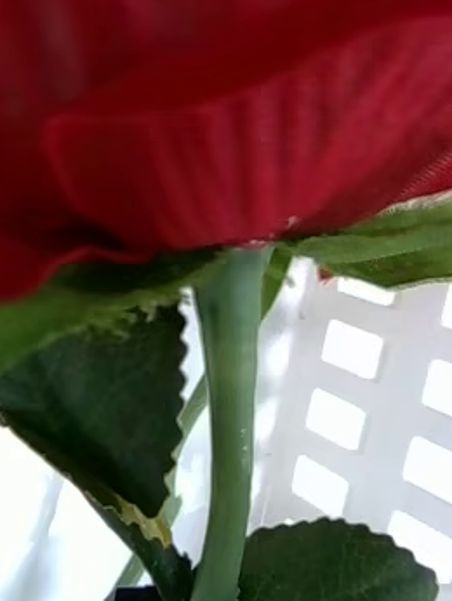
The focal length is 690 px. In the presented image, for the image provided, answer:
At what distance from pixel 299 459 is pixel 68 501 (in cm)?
8.5

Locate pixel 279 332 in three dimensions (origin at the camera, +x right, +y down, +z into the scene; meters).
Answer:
(0.018, 0.011, 0.244)

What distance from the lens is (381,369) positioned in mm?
228

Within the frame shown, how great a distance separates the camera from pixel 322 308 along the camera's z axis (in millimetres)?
235

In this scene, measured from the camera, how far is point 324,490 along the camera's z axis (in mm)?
244

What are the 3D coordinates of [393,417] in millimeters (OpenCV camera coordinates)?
(53, 37, 227)

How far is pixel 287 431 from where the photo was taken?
0.247 metres

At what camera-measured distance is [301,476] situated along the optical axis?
0.248 meters

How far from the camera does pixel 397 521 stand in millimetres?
229

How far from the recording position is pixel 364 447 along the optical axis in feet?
0.767

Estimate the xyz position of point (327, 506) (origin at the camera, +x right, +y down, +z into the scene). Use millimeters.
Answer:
(35, 71, 245)

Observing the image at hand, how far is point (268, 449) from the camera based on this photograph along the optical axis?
0.257 meters

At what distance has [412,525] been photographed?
0.225 meters
